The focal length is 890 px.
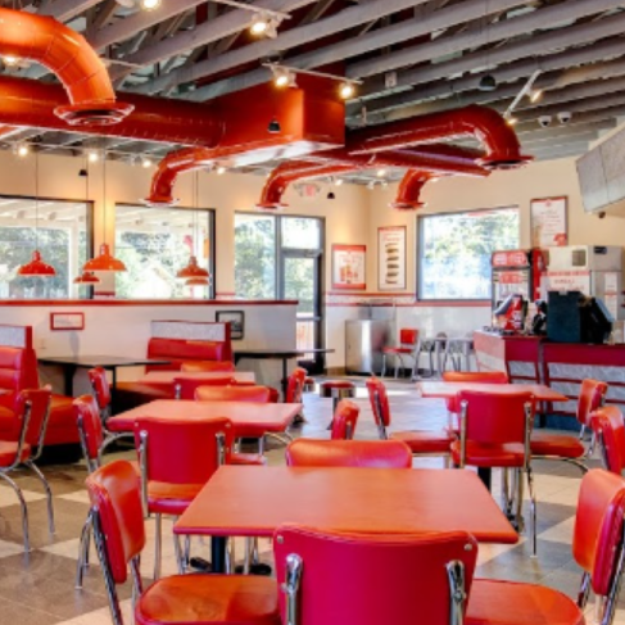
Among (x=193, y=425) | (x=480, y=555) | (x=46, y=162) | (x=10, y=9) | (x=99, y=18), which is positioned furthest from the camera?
(x=46, y=162)

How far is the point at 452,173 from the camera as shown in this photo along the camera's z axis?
12.3m

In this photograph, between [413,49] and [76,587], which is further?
[413,49]

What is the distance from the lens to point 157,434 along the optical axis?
391 cm

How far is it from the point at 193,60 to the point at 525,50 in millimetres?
3468

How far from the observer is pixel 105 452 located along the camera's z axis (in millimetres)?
8187

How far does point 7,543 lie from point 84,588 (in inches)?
42.3

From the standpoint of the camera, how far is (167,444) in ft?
12.9

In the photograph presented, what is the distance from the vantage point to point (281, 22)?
7.90m

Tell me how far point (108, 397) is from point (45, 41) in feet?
8.35

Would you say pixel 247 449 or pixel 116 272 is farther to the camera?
pixel 116 272

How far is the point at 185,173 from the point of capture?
14099mm

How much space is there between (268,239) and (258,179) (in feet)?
3.68

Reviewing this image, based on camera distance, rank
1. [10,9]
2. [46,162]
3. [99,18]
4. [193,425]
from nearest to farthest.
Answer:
[193,425] → [10,9] → [99,18] → [46,162]

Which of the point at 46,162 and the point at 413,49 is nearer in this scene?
the point at 413,49

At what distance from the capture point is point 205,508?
94.5 inches

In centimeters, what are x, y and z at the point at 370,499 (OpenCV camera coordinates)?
(17, 54, 254)

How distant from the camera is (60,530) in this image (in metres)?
5.33

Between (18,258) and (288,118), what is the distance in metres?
5.68

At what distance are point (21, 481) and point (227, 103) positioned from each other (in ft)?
15.1

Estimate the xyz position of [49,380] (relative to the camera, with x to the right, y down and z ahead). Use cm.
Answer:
(-261, 68, 887)

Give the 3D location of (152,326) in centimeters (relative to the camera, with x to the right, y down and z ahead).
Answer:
(-176, 16, 984)

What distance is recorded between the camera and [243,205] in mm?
14872
